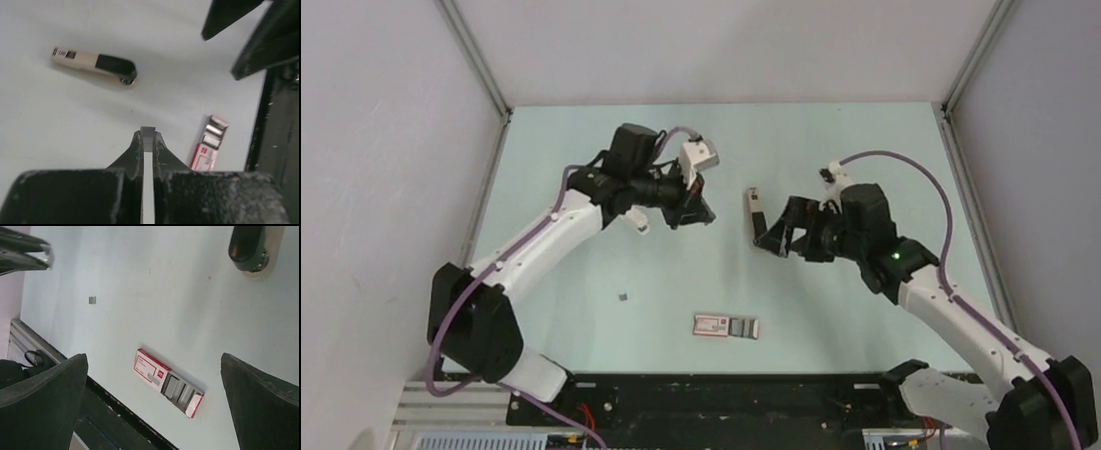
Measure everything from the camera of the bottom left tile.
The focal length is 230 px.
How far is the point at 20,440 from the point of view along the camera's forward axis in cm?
7.8

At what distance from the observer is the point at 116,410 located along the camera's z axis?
436mm

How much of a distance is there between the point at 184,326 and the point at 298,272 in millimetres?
148

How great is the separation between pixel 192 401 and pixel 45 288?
48.9cm

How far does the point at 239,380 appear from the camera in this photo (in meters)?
0.116

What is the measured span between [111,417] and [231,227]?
370mm

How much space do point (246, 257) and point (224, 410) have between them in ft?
0.601

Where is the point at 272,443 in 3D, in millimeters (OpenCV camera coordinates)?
(45, 39, 84)

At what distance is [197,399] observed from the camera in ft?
0.989

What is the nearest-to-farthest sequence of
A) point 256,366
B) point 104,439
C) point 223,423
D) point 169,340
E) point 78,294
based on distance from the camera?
point 256,366, point 223,423, point 169,340, point 104,439, point 78,294

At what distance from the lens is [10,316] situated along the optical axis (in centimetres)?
70.7

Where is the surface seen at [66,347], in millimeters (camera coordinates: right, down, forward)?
(-195, 23, 547)

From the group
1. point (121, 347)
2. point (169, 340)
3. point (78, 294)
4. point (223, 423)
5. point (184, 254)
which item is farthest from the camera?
point (78, 294)

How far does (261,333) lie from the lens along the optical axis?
25.3 cm

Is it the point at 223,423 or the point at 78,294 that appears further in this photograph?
the point at 78,294

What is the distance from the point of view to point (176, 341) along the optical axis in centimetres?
33.2

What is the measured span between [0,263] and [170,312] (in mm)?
216

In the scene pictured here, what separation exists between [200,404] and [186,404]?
0.76 inches

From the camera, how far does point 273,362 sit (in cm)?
24.6

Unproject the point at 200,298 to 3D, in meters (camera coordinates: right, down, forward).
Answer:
(0.068, -0.052, 0.301)

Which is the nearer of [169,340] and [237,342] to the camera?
[237,342]

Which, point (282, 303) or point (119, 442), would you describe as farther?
point (119, 442)

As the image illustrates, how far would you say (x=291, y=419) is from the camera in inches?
2.81
